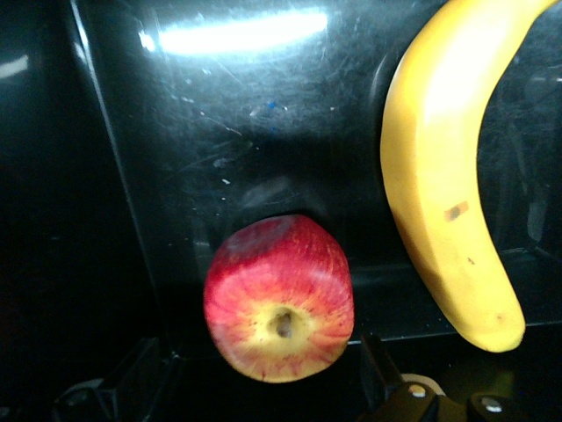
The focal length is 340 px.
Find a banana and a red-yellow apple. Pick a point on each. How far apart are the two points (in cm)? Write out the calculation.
Banana: at (444, 176), depth: about 14.7 cm
Red-yellow apple: at (279, 299), depth: about 13.4 cm
Offset in the image plane: about 8.7 cm
Depth offset = 14.7 - 13.4 = 1.3 cm
Straight-line distance = sqrt(offset in the image plane^2 + depth offset^2) = sqrt(8.7^2 + 1.3^2) = 8.8 cm
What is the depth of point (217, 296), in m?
0.139
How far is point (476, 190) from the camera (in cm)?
15.5
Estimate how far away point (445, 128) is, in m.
0.141
